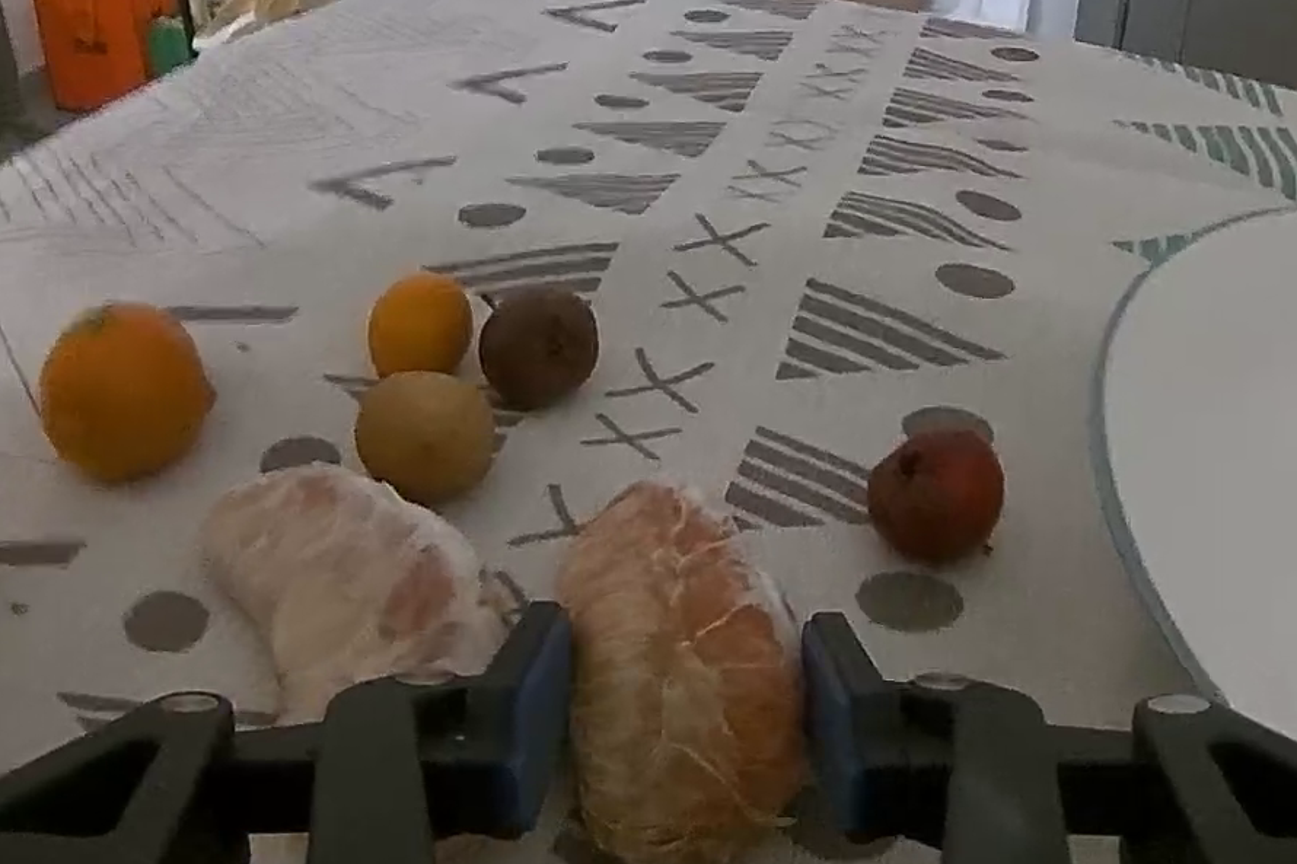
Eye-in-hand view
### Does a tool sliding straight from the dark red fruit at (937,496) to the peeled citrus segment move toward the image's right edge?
no

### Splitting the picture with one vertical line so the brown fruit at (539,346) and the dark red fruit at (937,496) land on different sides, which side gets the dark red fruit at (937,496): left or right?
right

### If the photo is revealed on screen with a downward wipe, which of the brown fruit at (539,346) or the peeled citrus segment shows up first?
the brown fruit

